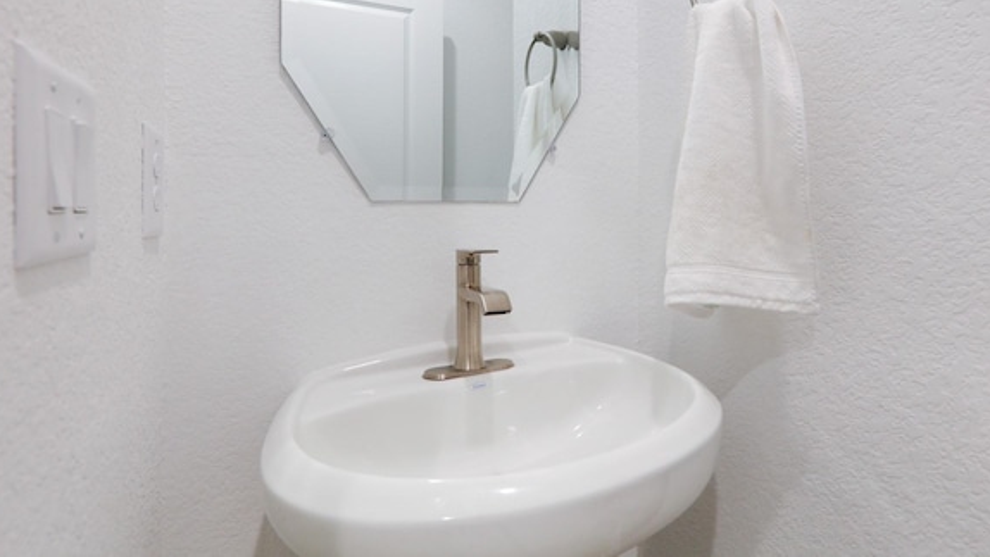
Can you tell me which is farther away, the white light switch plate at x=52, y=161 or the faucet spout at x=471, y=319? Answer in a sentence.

Looking at the white light switch plate at x=52, y=161 and the faucet spout at x=471, y=319, the one further back is the faucet spout.

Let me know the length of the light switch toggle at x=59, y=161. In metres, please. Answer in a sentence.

In the real world, the longest dimension of the light switch toggle at x=59, y=161 is about 0.061 m.

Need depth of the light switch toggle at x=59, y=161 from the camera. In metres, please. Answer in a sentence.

Along the camera's viewing axis, the light switch toggle at x=59, y=161 is 0.388 m out.

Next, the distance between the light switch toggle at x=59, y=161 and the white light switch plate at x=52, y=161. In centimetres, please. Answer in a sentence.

The straight-line distance between the light switch toggle at x=59, y=161 and the white light switch plate at x=52, y=161 is 1.0 cm.

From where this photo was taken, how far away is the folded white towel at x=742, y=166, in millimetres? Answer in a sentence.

In this image, the depth of the folded white towel at x=742, y=166 is roughly 745 mm.

